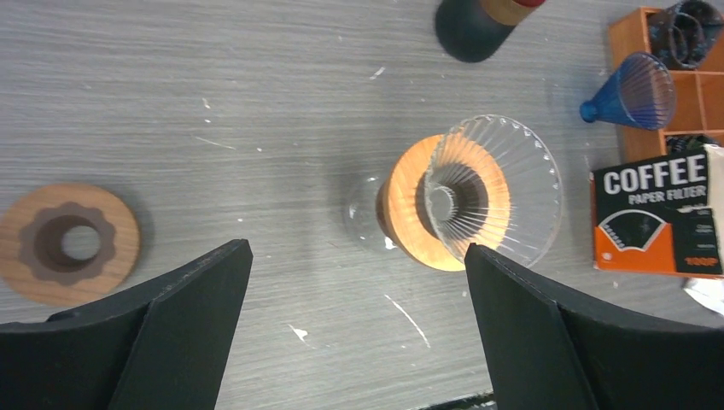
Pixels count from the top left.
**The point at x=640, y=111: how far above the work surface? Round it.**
approx. 5 cm

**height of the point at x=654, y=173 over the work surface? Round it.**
approx. 8 cm

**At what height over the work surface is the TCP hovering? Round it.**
approx. 24 cm

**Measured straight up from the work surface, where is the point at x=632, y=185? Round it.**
approx. 6 cm

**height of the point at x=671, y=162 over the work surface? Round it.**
approx. 10 cm

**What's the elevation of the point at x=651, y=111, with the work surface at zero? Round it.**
approx. 6 cm

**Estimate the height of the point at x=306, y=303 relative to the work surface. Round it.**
approx. 0 cm

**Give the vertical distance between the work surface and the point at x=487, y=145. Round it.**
approx. 17 cm

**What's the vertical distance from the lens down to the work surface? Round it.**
approx. 38 cm

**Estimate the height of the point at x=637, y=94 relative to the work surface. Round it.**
approx. 5 cm

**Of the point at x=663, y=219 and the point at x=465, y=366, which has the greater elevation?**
the point at x=663, y=219

